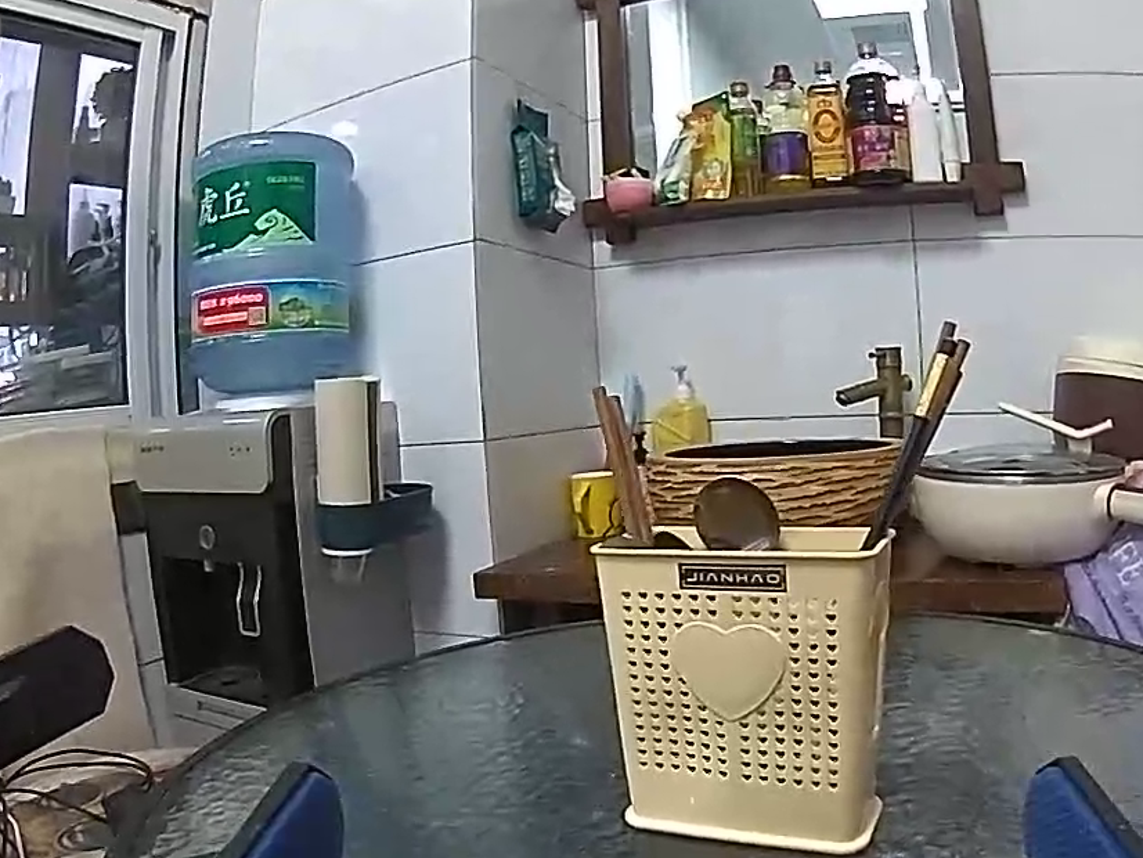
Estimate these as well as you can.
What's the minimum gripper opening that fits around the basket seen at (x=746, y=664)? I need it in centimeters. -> 13.5 cm
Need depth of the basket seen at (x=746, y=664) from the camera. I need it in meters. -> 0.401 m
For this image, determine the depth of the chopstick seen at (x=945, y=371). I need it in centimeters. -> 39.9 cm
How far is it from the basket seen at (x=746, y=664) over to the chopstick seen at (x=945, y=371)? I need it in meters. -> 0.172 m
